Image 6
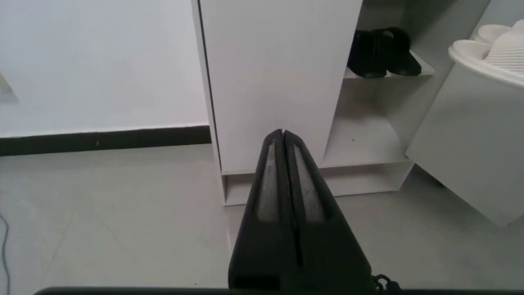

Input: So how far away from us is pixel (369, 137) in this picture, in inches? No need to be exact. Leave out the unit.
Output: 28
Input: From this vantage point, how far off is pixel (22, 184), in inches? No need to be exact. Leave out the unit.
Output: 29
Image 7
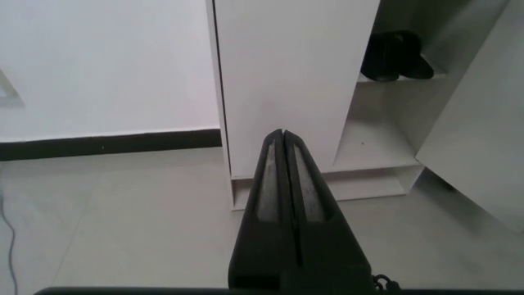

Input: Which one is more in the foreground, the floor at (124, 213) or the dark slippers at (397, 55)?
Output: dark slippers
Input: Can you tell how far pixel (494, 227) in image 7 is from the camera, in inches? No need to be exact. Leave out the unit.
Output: 27
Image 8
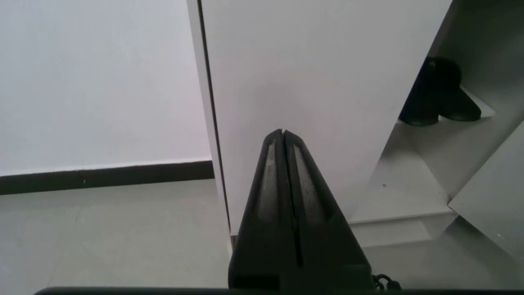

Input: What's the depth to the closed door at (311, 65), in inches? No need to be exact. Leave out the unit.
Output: 10
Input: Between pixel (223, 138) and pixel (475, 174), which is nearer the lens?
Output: pixel (223, 138)
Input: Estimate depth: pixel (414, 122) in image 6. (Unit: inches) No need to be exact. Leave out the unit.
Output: 25
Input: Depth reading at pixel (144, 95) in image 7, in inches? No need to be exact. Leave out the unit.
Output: 28
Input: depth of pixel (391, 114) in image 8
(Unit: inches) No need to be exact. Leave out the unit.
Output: 13
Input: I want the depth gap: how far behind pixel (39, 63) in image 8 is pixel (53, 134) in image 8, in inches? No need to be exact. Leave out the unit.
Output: 4
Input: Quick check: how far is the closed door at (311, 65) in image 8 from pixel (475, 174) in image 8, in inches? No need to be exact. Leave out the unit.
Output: 16
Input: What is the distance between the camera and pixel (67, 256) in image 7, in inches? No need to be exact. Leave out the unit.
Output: 24
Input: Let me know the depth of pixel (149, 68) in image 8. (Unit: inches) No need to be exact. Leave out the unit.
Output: 21
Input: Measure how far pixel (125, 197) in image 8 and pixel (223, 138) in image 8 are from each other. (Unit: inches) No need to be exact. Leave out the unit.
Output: 21
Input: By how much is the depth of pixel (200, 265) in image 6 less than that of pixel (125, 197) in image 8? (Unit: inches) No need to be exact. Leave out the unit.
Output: 4
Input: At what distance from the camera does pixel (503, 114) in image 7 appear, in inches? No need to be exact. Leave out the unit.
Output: 18
